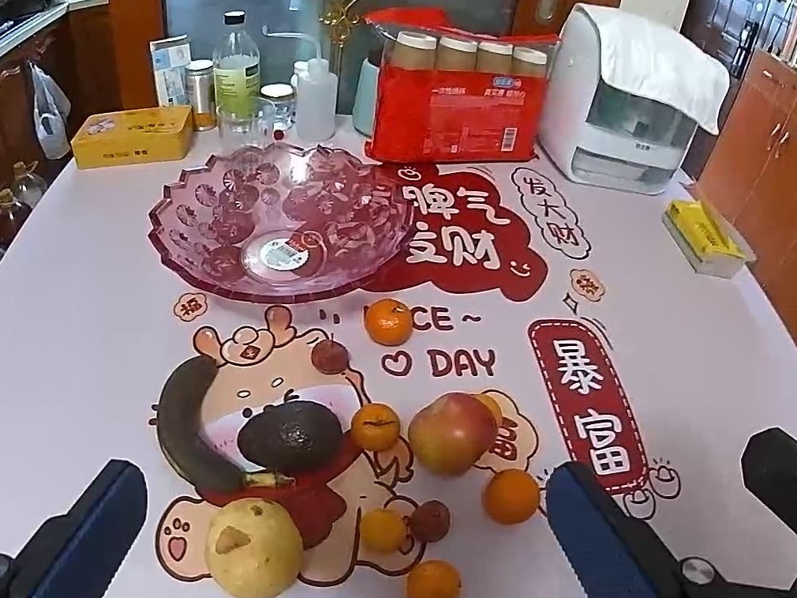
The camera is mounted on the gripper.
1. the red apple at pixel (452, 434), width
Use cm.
6.7 cm
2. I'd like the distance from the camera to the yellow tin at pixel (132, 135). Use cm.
63.2 cm
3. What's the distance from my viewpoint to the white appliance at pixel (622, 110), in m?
0.610 m
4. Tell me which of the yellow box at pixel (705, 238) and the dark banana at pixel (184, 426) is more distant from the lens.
the yellow box
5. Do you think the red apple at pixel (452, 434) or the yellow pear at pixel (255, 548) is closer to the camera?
the yellow pear
